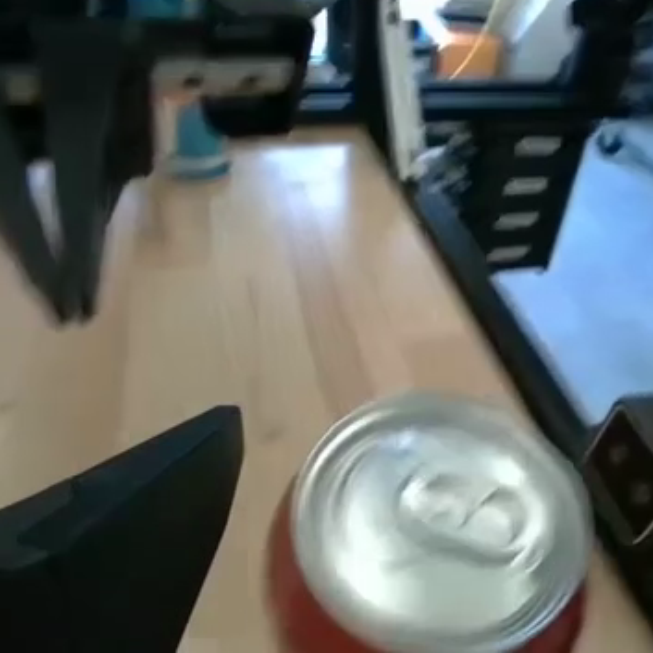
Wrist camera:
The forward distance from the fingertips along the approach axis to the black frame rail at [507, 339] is 22.0 cm.
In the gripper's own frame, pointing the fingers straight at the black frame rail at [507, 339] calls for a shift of 4.9 cm right and 6.7 cm down.
